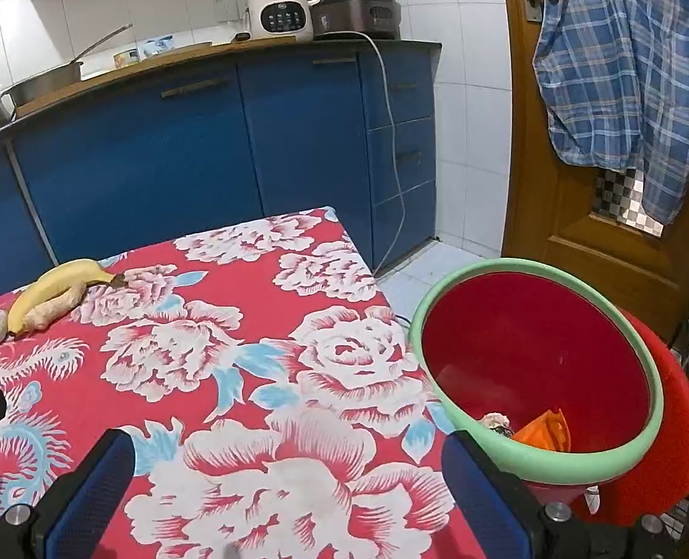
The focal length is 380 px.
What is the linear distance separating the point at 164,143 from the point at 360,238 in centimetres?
67.6

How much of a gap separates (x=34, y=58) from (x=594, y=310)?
1341 millimetres

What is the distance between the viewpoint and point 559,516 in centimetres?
6.2

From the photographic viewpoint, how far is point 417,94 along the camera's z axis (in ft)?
3.775

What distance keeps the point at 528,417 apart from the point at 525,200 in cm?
94.3

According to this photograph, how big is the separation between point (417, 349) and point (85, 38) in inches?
47.74

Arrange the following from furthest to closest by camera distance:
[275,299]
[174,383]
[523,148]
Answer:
[523,148], [275,299], [174,383]

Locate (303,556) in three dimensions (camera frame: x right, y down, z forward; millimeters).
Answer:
(-16, 134, 149)

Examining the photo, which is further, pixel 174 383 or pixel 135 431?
pixel 174 383

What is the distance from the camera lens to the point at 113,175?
1.905 ft

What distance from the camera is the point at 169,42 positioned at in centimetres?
95.3

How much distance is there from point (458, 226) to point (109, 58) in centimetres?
134.8

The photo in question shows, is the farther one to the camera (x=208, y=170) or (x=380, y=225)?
(x=380, y=225)

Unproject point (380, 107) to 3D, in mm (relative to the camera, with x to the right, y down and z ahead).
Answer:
(118, -507, 1042)

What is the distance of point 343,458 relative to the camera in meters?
0.198

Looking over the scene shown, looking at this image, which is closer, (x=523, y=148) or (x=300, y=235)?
(x=300, y=235)

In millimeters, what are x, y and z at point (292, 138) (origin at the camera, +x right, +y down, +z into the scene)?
(-114, -339, 858)

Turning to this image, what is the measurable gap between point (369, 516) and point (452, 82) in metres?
1.333

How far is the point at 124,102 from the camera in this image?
54.6 cm

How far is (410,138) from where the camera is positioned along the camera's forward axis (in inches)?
47.19

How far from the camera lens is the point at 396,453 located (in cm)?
19.9

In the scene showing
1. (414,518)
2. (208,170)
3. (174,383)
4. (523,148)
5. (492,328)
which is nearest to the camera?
(414,518)

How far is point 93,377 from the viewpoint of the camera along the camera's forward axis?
0.851 ft
